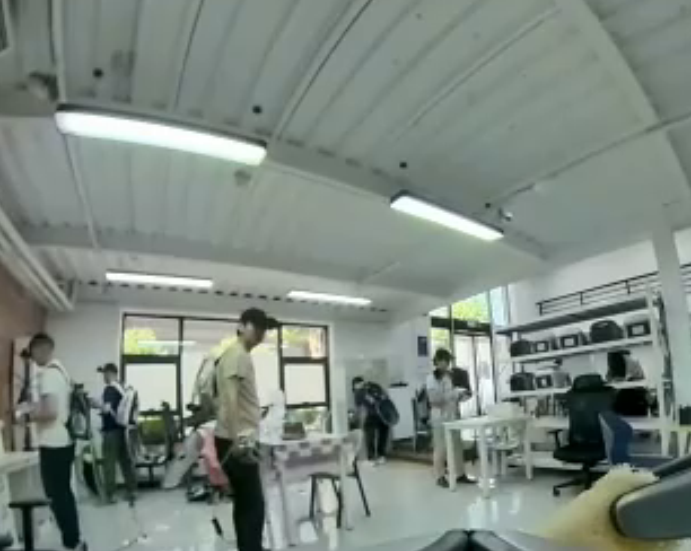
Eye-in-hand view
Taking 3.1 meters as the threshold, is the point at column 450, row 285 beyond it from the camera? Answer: Yes
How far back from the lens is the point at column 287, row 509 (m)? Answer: 2.21
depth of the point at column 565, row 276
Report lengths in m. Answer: 5.42
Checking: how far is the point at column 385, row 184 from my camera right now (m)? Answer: 2.87
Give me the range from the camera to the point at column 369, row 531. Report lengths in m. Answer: 2.18
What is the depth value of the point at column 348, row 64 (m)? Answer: 1.98
